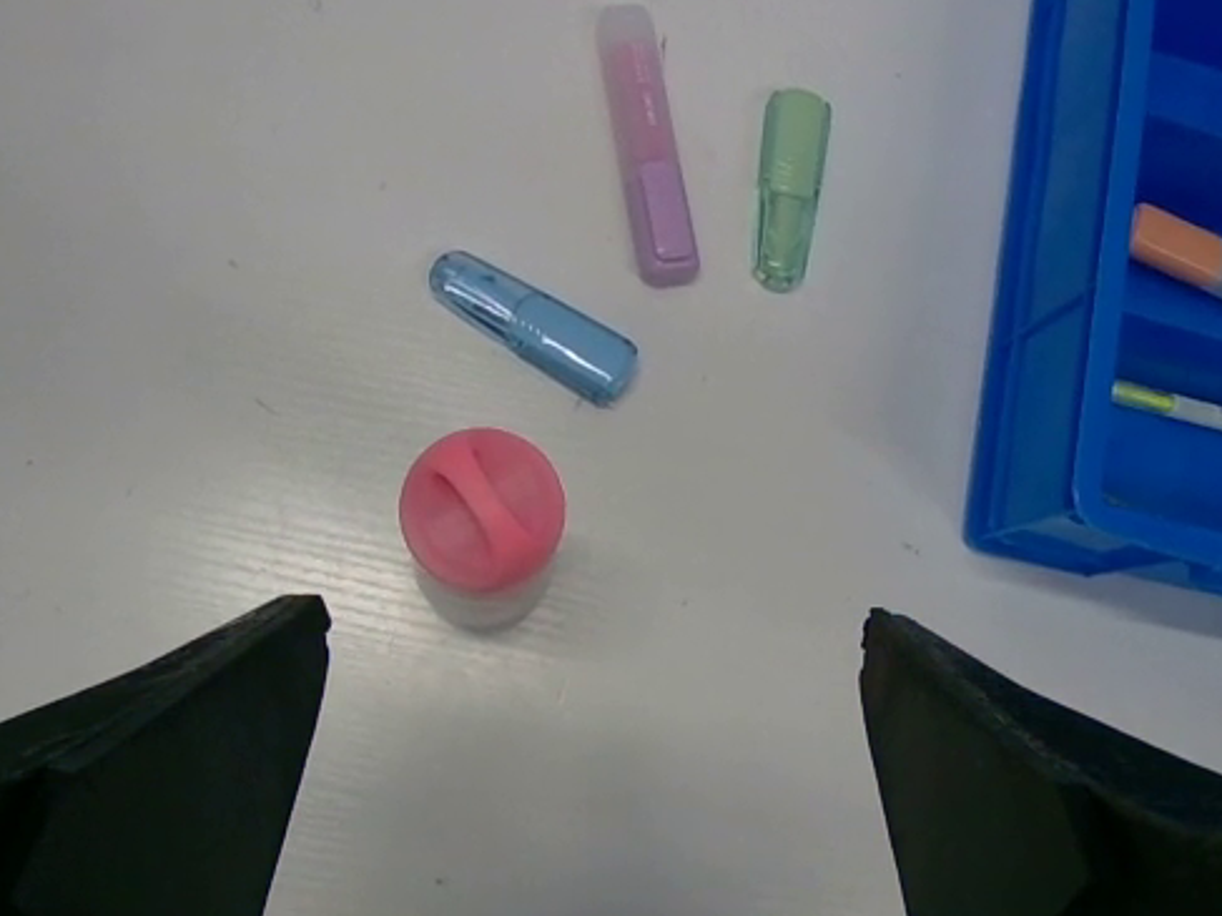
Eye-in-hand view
Prompt: Say the depth of the round cap near (x=480, y=500).
Response: Approximately 9.4 inches.

Prompt: Looking at the blue marker near (x=535, y=324), how wide is it?
Response: Roughly 1.0 inches.

Prompt: Quick check: the green marker near (x=796, y=116) wider than 0.5 inches? Answer yes or no.
Response: yes

Prompt: Planning a pinch grasp on the round cap near (x=480, y=500): how wide is it?
Response: The round cap near (x=480, y=500): about 1.6 inches.

Prompt: how big is the blue marker near (x=535, y=324) lengthwise
Response: close to 3.3 inches

